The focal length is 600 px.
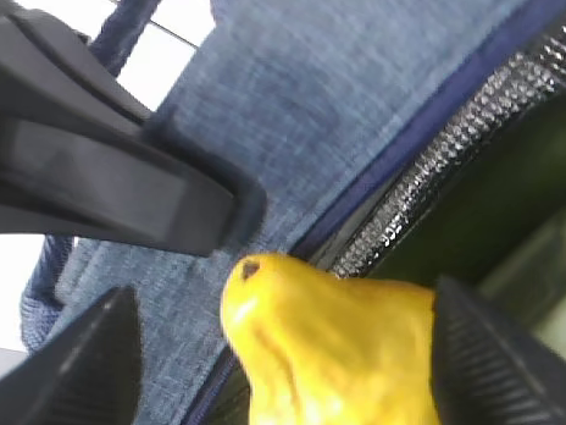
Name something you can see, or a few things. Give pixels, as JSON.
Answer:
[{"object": "dark green cucumber", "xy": [512, 183]}, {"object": "pear", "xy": [348, 390]}]

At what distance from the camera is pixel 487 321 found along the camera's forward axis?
98 millimetres

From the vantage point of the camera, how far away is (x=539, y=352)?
9.0 centimetres

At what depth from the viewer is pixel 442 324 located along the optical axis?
0.111 metres

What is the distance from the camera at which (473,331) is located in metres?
0.097

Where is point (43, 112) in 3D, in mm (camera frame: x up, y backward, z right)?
(25, -149, -59)

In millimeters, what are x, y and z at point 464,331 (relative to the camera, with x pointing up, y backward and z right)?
(-20, -101, 30)

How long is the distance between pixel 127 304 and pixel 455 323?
2.31 inches

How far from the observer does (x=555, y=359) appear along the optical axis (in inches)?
3.48

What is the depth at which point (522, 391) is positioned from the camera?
0.266ft

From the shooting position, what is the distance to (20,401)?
3.11 inches

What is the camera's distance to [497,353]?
0.296ft
